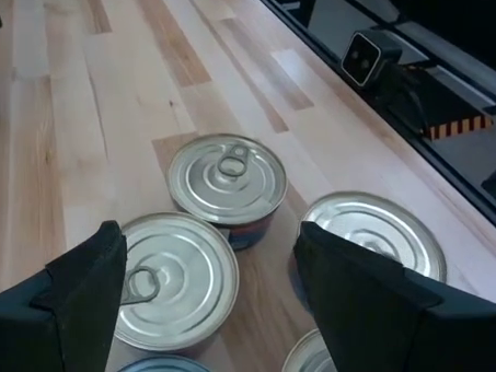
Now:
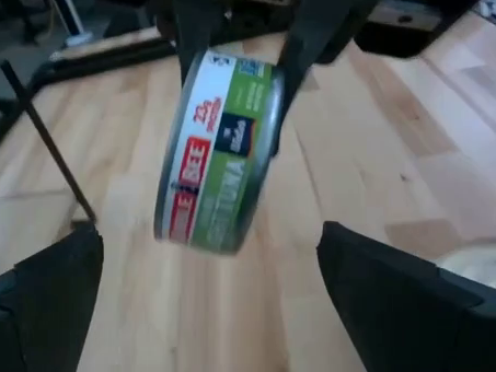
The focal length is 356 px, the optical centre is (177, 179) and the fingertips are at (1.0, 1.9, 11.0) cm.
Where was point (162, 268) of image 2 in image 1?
out of view
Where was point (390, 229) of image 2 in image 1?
[156, 142]
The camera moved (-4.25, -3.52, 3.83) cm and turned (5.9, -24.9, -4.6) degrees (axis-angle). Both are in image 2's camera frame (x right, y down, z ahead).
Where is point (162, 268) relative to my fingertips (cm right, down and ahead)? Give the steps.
Same point in image 1: out of view, so can't triangulate
Estimated depth ≈ 30.9 cm
Right of the camera = (x - centre x) × depth / focal length = (162 - 177) × 30.9 / 356 = -1.3 cm
Down from the camera = (y - centre y) × depth / focal length = (268 - 179) × 30.9 / 356 = 7.7 cm
From the fingertips = (right, down, depth) - fingertips = (-1.3, 7.7, 30.9) - (1.0, 1.9, 11.0) = (-2.3, 5.8, 19.9) cm
Between the fingers? no
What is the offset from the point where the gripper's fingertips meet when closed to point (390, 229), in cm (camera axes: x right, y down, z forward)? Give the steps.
Same point in image 1: (156, 142)
Lens distortion: small
With the camera's turn undone = (156, 142) rotated by (-5.9, 24.9, 4.6) degrees = (319, 183)
Disparity in x = 319 - 390 = -71 px
Pixels from centre = 319 - 177 = 142 px
Depth = (focal length × move right - pixels from centre × move ahead) / disparity = (356 × (-4.25) - 142 × 3.83) / (-71) = (-1513 - 543.86) / (-71) = -2056.86 / (-71) = 29.0 cm
Right of the camera ≈ 17.6 cm
Down from the camera ≈ 4.1 cm
From the fingertips = (right, down, depth) - fingertips = (17.6, 4.1, 29.0) - (1.0, 1.9, 11.0) = (16.6, 2.2, 18.0) cm
Between the fingers? no
